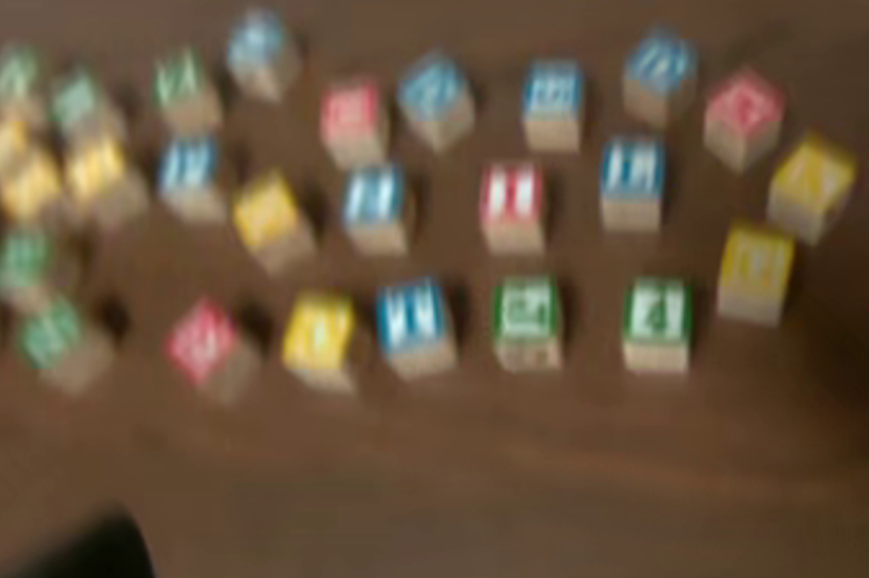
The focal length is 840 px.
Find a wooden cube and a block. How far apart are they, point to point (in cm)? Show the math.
Wooden cube: at (754, 272), depth ≈ 39.1 cm
Block: at (749, 104), depth ≈ 43.9 cm
Difference across the image ≈ 8.7 cm
Depth difference = 43.9 - 39.1 = 4.8 cm
Straight-line distance = sqrt(difference across the image^2 + depth difference^2) = sqrt(8.7^2 + 4.8^2) = 9.9 cm
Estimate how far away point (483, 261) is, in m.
0.449
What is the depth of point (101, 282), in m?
0.477
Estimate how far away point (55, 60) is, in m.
0.577
